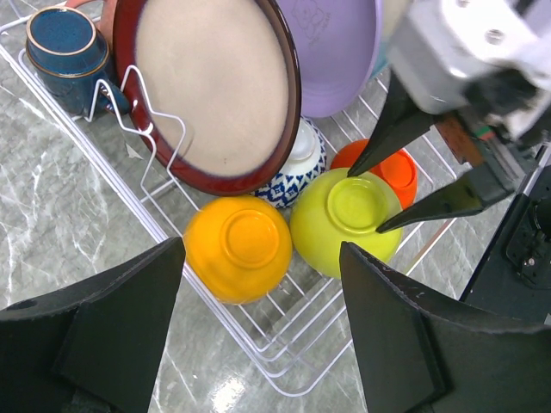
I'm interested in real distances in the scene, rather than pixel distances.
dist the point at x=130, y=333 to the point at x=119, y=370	1.0 cm.
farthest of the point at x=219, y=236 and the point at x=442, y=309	The point at x=219, y=236.
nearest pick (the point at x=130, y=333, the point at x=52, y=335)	The point at x=52, y=335.
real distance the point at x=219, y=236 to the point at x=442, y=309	23.5 cm.
